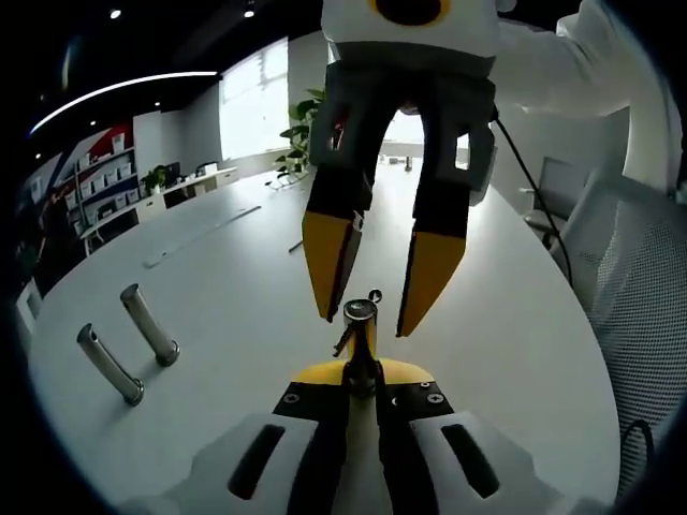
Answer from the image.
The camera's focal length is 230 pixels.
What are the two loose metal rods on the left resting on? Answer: They are resting on the white table.
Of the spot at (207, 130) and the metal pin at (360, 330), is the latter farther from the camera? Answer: no
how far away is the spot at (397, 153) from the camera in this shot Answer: 2.23 m
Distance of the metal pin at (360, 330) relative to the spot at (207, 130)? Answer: 4.87 m
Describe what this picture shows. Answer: A wide-angle view of an office-like room shows two black, white and yellow robot grippers around a small metal part above a white table, with metal rods, a plant, shelves and mesh chairs also in view.
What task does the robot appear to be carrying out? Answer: Two grippers seem to be handling a small metal part together, perhaps passing it over or assembling it.
